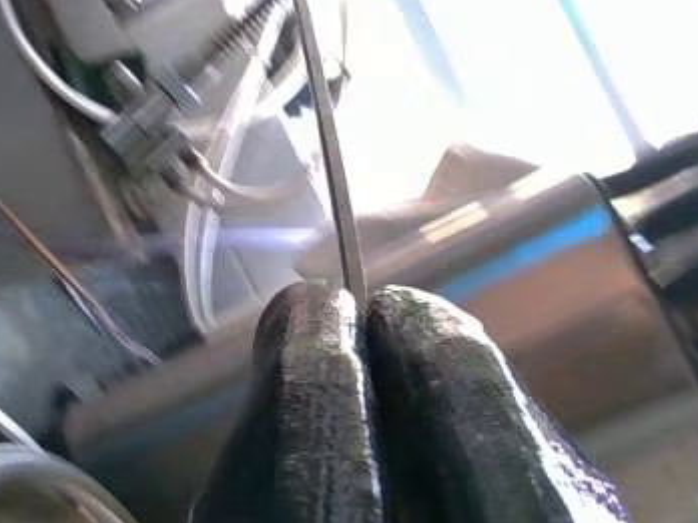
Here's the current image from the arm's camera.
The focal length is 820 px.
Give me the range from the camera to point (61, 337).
37 centimetres
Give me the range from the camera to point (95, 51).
60 centimetres
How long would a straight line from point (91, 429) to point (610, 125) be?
46 centimetres
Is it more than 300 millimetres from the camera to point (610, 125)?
yes
